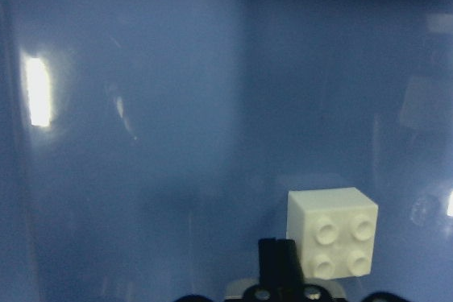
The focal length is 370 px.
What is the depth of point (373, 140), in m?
0.166
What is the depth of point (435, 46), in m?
0.161
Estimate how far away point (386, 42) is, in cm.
15.6
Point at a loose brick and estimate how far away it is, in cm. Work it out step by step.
Pixel: (334, 234)
Opposite edges: (332, 189), (332, 279)
Size in pixels = 279 - 189 = 90 px
True size ≈ 3.6 cm
Depth = focal length * true size / size in pixels = 370 * 3.6 / 90 = 14.8 cm
